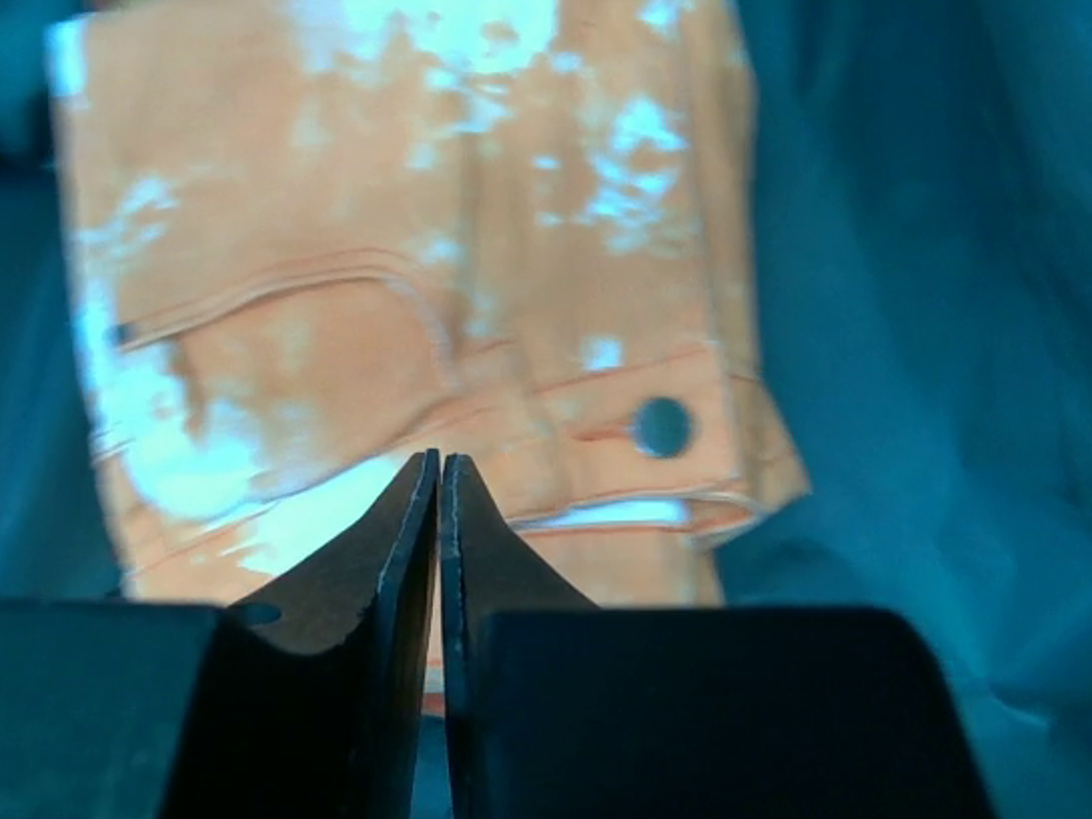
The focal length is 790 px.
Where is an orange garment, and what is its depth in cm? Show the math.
Pixel: (393, 195)
Endpoints: (73, 309), (748, 229)
Apparent size = sqrt((748 - 73)^2 + (309 - 229)^2) = 680 px
True size: about 22.7 cm
Distance = focal length * true size / apparent size = 790 * 22.7 / 680 = 26.4 cm
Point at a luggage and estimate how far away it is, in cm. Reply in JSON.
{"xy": [934, 255], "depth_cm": 27.0}
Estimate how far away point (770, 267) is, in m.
0.297
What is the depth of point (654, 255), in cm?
23.8
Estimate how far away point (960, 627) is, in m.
0.269
